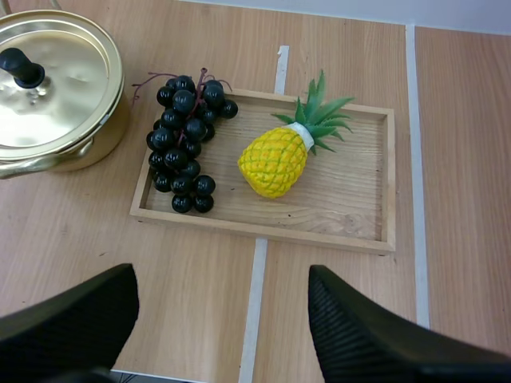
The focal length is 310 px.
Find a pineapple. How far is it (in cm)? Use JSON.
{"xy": [272, 163], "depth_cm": 27.7}
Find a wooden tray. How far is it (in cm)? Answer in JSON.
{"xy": [339, 205], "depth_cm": 32.5}
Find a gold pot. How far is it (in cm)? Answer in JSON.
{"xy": [65, 109], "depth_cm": 28.4}
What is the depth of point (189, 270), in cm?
31.1
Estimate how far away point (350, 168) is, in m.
0.338
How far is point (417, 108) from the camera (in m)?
0.372
